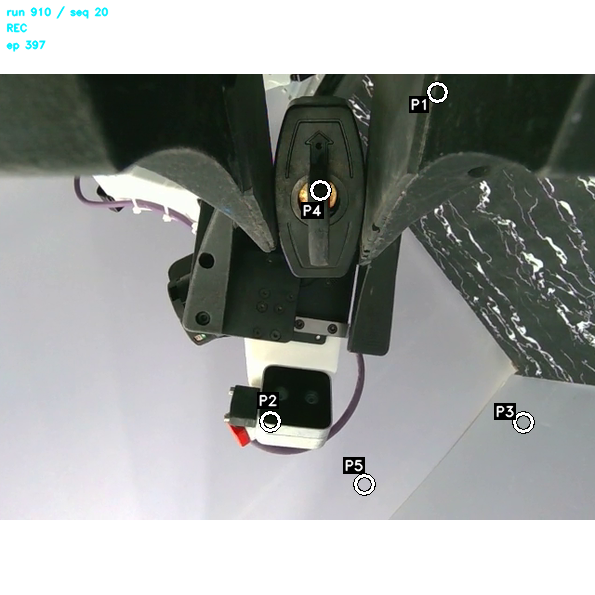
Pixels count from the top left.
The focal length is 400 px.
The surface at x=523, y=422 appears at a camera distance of 792 millimeters.
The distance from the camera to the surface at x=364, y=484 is 831 millimeters.
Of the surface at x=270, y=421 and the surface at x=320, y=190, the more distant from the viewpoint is the surface at x=270, y=421.
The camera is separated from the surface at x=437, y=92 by 59 millimeters.
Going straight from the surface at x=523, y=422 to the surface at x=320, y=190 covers 863 millimeters.
